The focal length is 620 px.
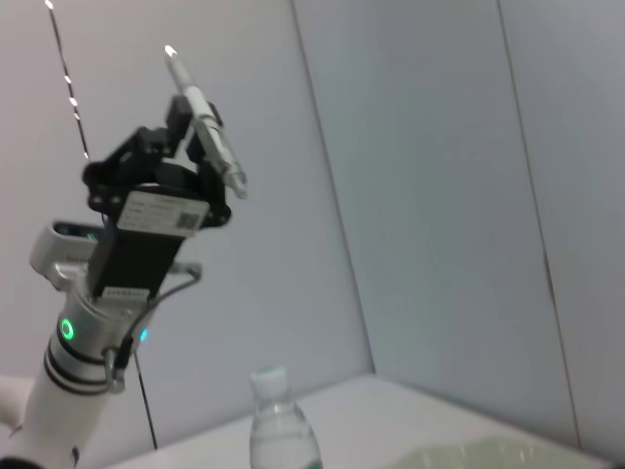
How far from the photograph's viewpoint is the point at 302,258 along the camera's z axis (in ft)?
3.278

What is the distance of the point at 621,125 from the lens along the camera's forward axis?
1.810 feet

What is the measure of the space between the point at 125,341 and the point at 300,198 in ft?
1.825

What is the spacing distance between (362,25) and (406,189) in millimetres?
232

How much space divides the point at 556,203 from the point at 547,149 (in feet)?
0.180

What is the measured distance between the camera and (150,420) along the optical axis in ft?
3.009

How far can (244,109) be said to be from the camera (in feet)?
3.199

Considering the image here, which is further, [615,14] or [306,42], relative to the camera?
[306,42]

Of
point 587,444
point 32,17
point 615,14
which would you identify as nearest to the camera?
point 615,14

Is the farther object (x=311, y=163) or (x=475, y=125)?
(x=311, y=163)

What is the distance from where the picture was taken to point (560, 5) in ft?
1.903

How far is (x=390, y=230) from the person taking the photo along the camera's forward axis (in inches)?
35.55

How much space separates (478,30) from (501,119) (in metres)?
0.098

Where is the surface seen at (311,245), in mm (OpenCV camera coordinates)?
(-1, 18, 1006)

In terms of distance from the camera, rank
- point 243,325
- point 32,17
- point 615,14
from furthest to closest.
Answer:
point 243,325
point 32,17
point 615,14

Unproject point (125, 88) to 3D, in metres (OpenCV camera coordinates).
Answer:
(-0.268, -0.210, 0.904)

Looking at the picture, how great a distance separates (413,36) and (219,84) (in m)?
0.329

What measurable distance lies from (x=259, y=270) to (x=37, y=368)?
33.4cm

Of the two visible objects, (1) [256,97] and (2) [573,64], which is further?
(1) [256,97]

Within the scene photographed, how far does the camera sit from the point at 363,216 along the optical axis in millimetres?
962

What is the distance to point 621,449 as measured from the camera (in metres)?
0.618

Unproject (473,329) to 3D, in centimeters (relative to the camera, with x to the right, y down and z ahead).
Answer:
(20.2, 11.9, 78.3)

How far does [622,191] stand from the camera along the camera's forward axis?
1.845ft
